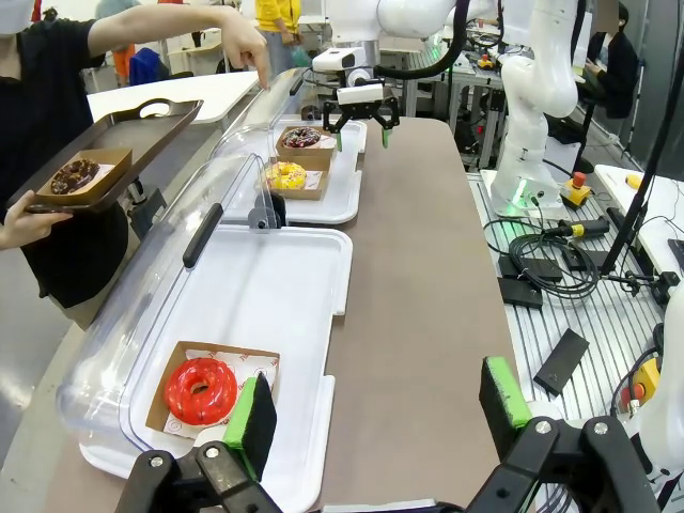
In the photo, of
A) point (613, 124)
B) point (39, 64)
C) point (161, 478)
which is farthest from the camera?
point (613, 124)

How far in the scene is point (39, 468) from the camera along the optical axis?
102.3cm

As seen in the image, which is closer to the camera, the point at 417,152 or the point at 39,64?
the point at 39,64

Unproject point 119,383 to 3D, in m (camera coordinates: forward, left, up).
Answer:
(0.284, 0.190, -0.104)

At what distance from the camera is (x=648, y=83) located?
8.162 ft

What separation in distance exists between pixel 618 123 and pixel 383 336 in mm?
4127

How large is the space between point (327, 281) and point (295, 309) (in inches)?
2.82

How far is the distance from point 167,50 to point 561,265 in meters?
4.15

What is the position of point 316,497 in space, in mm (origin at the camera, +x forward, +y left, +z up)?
(366, 26, -254)

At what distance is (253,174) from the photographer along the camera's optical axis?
572 mm

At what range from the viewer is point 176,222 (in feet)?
1.44

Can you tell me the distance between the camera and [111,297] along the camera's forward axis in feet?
1.21

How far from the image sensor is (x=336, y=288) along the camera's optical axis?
563 mm

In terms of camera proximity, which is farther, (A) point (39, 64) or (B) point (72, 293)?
(B) point (72, 293)

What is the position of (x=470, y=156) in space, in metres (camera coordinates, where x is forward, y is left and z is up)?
(2.621, -0.932, 0.759)

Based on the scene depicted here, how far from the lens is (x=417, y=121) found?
1.07 m

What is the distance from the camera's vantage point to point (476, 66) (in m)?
2.18

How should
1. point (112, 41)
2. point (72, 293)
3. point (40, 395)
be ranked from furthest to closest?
point (40, 395) > point (72, 293) > point (112, 41)

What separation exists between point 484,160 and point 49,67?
2551 millimetres

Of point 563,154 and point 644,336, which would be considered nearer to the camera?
point 644,336

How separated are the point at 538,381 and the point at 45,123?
98.5 centimetres

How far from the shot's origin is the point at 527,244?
882 millimetres

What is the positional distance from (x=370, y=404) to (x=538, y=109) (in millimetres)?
795
